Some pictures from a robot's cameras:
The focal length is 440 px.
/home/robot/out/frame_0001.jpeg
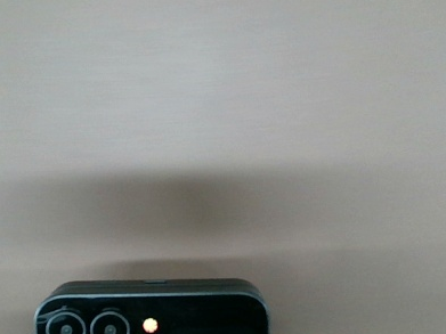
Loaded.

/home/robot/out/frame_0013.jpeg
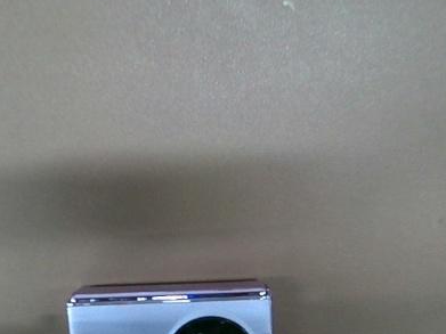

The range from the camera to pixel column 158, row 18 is 15.8 cm.
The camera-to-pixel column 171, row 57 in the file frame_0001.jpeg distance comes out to 19.7 cm.
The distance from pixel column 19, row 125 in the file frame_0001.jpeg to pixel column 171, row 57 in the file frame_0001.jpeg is 7.5 cm.
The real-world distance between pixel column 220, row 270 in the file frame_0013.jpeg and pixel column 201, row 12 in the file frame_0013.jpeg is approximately 9.5 cm.
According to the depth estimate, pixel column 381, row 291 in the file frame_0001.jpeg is 21.5 cm from the camera.
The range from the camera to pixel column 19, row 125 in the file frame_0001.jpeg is 19.2 cm.
